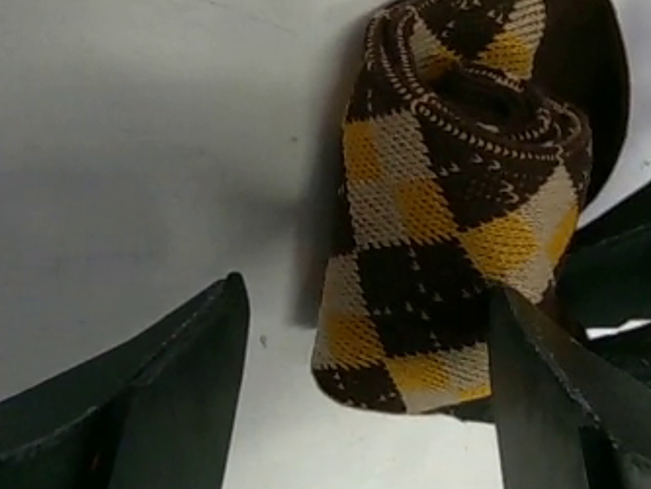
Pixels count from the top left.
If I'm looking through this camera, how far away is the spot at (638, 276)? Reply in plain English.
Approximately 19.5 cm.
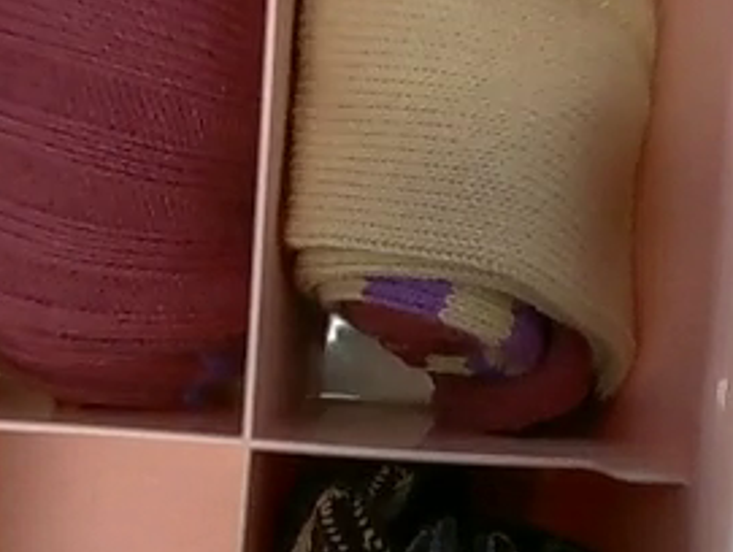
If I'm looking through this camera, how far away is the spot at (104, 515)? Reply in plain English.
Approximately 21.2 cm.
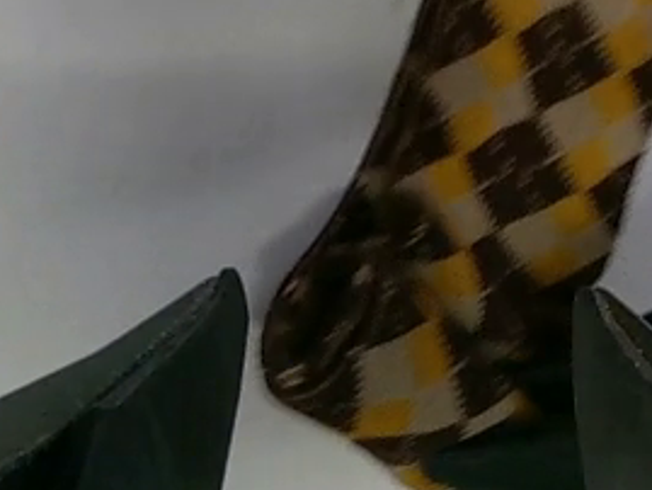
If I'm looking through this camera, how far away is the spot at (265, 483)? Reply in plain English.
Approximately 25.3 cm.
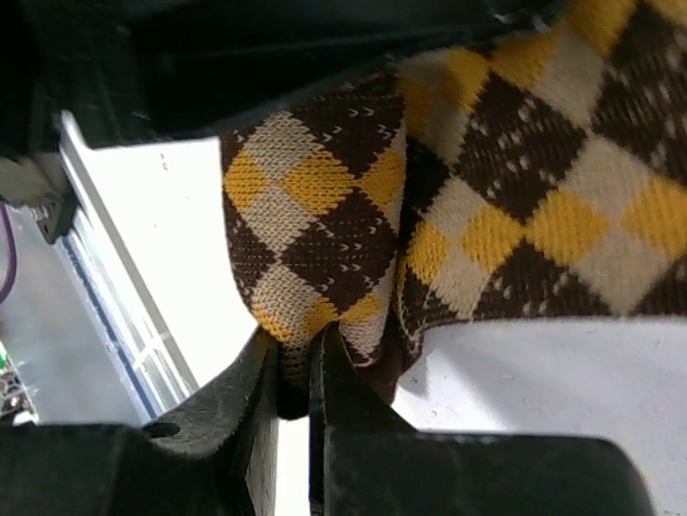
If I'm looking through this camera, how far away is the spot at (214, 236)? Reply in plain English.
Approximately 22.5 cm.
